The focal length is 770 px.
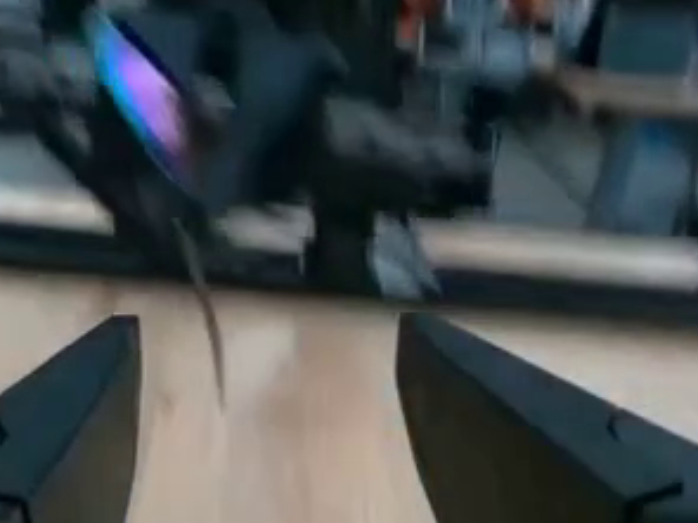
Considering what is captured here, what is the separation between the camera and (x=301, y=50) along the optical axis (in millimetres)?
227

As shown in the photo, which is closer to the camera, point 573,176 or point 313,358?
point 313,358

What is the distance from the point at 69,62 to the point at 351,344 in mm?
388

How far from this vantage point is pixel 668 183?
2886mm

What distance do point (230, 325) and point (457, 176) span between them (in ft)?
1.170

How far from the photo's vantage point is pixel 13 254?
1.968 feet

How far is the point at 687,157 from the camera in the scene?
9.379 feet

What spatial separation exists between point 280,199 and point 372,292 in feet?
1.375

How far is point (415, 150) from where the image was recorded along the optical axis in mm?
259

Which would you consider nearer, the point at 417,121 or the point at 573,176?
the point at 417,121

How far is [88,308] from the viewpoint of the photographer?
1.886 ft

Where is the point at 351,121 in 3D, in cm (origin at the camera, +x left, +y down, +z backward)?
(0.0, -4.6, -25.3)

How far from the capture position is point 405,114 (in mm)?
261

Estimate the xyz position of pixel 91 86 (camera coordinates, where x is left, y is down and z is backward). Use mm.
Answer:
(84, -57, -236)

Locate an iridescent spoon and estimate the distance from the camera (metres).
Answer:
(136, 86), 0.209 metres

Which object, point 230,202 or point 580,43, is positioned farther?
point 580,43

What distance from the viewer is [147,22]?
0.218 m

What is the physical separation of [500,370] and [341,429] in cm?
41.5
